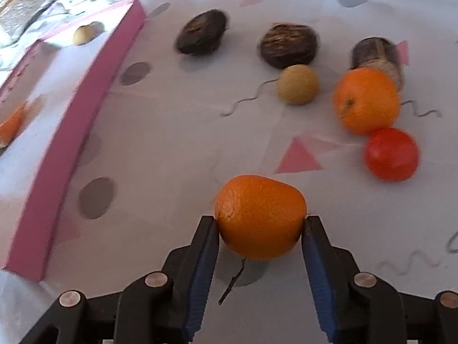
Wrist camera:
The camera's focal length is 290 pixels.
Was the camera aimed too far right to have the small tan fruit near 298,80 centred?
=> no
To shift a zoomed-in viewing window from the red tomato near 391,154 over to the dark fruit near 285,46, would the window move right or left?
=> left
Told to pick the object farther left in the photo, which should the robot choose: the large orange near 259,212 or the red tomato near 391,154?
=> the large orange
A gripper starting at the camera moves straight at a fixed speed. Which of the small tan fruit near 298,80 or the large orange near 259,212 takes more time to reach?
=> the small tan fruit
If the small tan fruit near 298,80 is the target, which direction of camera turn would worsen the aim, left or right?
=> left
